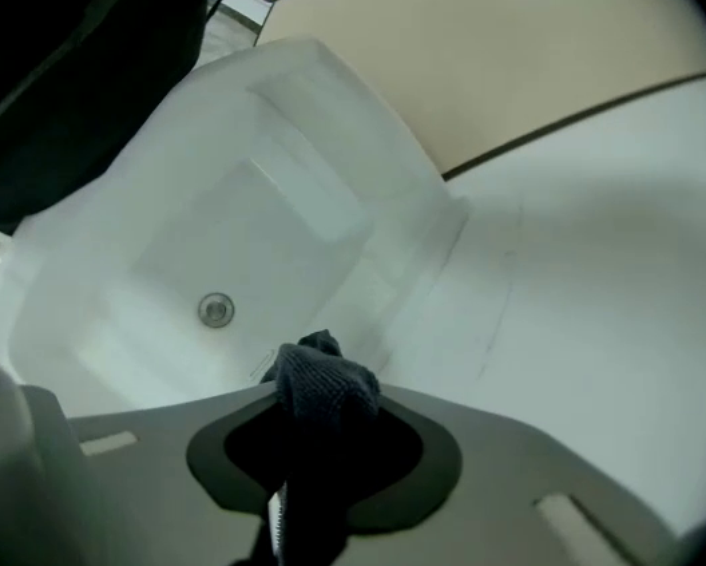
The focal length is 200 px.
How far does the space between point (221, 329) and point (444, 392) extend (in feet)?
1.213

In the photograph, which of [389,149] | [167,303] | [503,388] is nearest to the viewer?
[503,388]

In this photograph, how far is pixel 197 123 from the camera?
24.1cm

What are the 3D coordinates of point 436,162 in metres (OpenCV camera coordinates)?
(0.298, -0.415, 0.621)

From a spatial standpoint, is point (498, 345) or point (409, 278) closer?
point (498, 345)

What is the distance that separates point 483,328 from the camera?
0.767ft

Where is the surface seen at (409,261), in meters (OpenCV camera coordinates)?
(0.108, -0.040, 0.378)

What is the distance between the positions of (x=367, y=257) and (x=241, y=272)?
9.27 inches

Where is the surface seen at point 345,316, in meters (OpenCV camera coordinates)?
(-0.012, 0.055, 0.328)

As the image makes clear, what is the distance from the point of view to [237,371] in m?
0.308

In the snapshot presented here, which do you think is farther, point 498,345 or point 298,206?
point 298,206

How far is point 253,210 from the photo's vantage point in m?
0.342

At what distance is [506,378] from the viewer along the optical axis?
17.4 cm

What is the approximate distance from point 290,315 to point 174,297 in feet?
0.723

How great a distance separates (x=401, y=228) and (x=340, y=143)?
200 mm

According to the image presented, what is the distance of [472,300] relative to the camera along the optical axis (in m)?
0.275

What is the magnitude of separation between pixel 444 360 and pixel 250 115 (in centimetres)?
52.3

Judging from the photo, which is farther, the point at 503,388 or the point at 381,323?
the point at 381,323

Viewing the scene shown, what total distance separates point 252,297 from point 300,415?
1.094ft

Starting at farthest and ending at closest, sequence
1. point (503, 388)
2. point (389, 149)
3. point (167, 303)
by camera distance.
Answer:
point (389, 149) > point (167, 303) > point (503, 388)

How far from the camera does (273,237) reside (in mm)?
362

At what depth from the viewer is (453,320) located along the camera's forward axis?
0.274 meters

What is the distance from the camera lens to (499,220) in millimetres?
344
